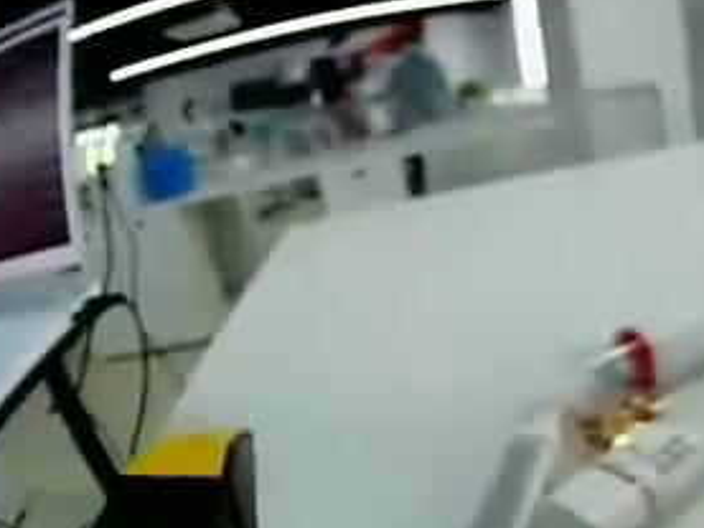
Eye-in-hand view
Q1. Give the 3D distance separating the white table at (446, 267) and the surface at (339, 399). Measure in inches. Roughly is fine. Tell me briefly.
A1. The distance is about 12 inches.

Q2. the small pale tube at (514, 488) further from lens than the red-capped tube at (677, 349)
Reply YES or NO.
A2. NO

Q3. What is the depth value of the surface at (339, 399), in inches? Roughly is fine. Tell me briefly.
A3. Around 17 inches.

